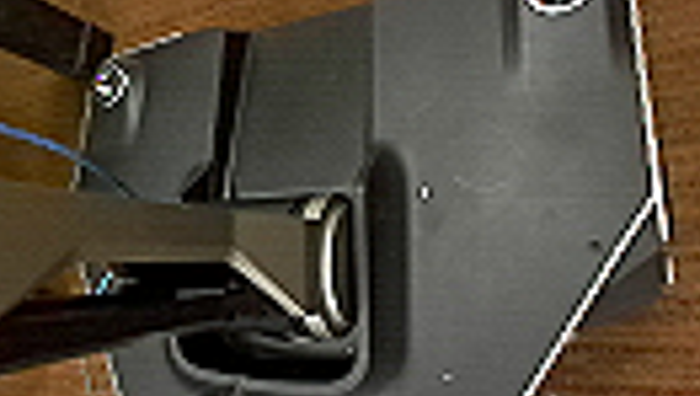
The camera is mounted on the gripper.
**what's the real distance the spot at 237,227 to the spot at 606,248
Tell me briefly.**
Best guess: 27.9 cm.

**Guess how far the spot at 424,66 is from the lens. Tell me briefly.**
Maybe 46.6 cm.

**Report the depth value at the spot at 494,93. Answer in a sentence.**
I'd say 44.0 cm.

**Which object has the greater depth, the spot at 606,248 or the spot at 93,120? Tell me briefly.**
The spot at 93,120, I'd say.

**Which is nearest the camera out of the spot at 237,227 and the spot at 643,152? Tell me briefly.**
The spot at 237,227, it seems.

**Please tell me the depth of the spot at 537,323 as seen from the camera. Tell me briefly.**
38.9 cm, roughly.

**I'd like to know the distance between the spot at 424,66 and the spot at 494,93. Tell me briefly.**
Looks like 7.1 cm.

